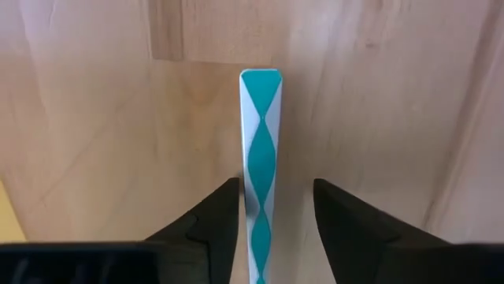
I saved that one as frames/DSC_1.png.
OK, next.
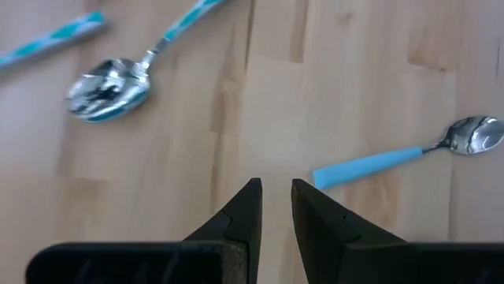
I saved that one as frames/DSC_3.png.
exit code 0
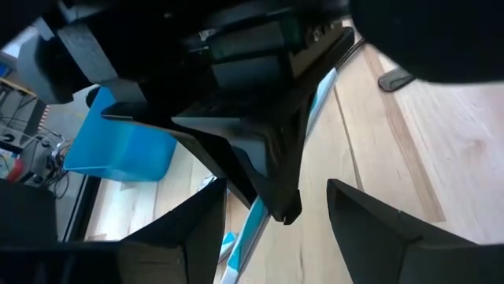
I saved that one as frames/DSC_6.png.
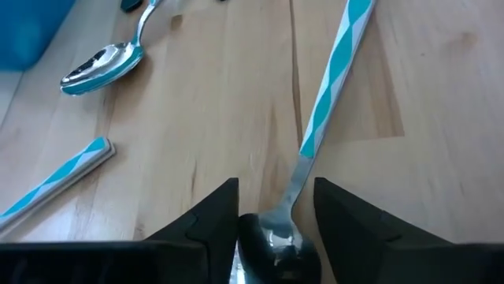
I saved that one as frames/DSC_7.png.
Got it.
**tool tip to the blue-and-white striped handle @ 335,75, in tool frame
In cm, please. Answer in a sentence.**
Go 2.7 cm right, 4.5 cm up and 2.6 cm forward.

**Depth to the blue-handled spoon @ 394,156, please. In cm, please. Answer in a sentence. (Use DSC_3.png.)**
The blue-handled spoon @ 394,156 sits about 19.5 cm away.

